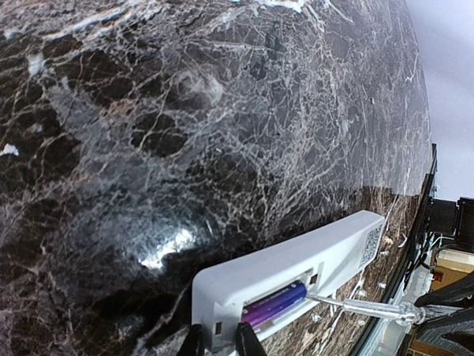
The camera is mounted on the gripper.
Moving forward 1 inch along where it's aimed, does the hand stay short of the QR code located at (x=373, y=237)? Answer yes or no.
yes
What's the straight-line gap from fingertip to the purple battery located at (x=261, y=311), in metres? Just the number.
0.019
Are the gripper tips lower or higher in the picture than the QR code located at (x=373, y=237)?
lower
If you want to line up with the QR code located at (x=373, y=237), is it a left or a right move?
right
